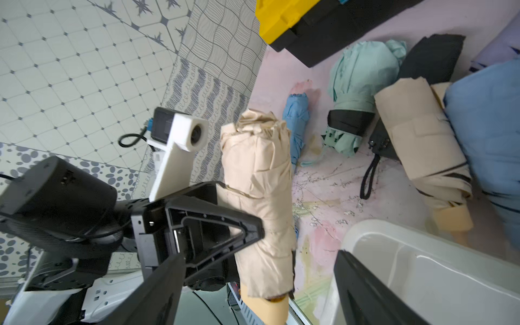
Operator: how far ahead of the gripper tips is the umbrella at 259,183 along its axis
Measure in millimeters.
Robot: Around 59 millimeters.
